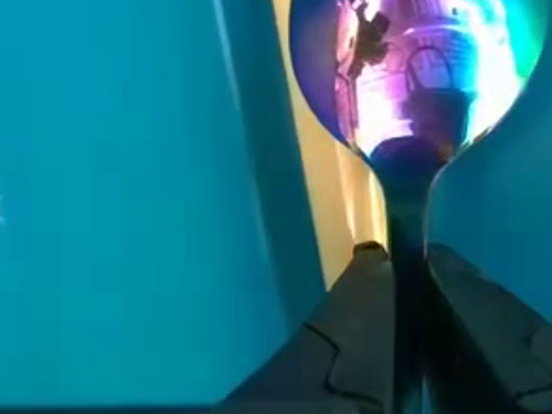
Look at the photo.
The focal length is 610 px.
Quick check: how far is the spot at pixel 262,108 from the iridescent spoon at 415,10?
47 mm
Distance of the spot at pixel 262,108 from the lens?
130 mm
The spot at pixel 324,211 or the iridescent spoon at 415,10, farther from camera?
The spot at pixel 324,211
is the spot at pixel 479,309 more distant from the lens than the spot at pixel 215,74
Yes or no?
No
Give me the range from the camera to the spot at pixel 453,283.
89 mm
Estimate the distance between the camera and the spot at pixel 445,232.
118 mm
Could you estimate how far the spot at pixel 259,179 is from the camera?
133 mm
